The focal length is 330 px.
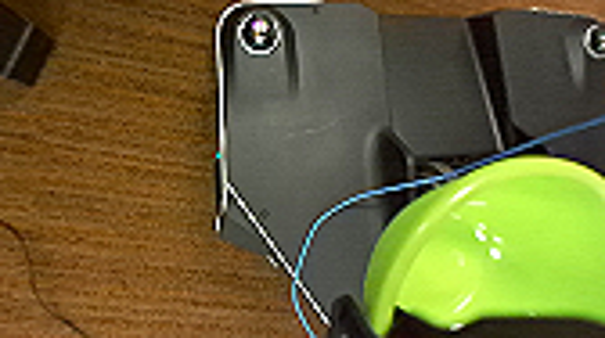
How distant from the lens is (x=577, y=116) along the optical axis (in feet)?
1.70

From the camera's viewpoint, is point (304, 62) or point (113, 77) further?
point (113, 77)

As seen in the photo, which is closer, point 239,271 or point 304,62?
point 304,62

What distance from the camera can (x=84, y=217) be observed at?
0.65m

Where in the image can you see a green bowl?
(505, 253)

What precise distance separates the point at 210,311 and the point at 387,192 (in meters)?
0.49

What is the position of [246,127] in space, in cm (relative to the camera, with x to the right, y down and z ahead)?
(-7.1, -5.3, 41.5)

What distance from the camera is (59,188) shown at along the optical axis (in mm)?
651

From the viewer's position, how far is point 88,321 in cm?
65.1

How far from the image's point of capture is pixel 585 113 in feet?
1.71

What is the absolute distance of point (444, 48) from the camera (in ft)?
1.76

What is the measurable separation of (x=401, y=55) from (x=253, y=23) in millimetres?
237

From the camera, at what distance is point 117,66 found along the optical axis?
2.197 ft

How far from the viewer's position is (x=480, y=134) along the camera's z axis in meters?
0.51

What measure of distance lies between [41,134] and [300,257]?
601 millimetres

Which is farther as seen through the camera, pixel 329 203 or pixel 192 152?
pixel 192 152

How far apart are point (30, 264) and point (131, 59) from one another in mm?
452

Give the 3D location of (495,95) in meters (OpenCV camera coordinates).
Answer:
(0.307, -0.118, 0.521)
